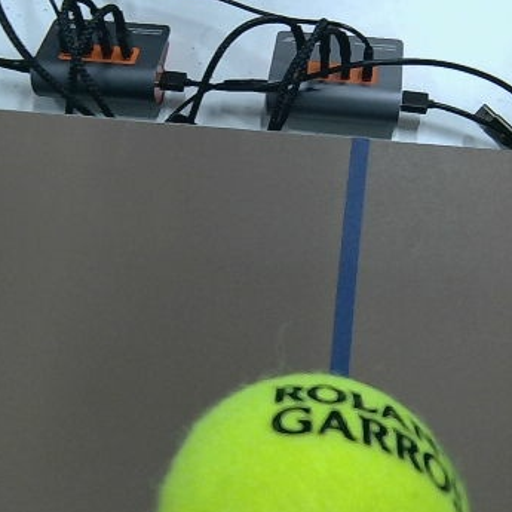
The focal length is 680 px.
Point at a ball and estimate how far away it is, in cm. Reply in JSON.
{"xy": [307, 465], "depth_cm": 13.3}
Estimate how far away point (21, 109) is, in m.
0.525
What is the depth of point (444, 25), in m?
0.516
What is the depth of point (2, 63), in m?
0.506
